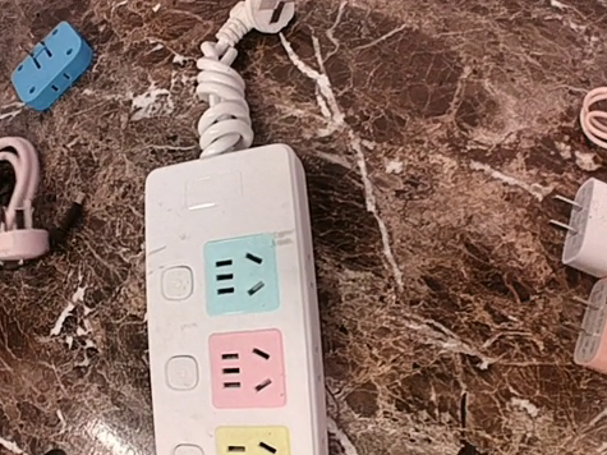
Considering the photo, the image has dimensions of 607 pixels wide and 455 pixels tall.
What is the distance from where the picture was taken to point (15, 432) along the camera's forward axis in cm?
22.4

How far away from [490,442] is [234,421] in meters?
0.12

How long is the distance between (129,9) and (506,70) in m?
0.27

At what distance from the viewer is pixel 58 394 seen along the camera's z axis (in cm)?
22.6

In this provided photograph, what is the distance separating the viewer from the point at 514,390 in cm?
18.4

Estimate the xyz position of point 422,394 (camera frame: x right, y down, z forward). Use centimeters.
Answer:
(5.8, 7.8, 19.2)

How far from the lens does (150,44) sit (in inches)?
10.84

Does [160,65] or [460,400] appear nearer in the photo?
[460,400]

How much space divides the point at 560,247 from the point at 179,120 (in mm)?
225

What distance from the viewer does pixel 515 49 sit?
22.6cm

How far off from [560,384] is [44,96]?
37.0cm

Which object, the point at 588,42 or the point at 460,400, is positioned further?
the point at 588,42

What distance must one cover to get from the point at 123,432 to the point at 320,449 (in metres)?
0.12

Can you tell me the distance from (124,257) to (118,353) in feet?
0.18

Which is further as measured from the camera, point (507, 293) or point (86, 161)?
point (86, 161)

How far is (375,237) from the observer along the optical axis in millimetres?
215

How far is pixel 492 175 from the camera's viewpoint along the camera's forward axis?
212 millimetres

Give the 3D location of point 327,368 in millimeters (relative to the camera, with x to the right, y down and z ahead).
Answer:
(12, 68, 204)

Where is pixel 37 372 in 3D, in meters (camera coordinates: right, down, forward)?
(-0.168, 0.091, 0.232)

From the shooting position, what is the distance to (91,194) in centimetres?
25.4

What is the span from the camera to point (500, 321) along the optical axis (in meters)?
0.19
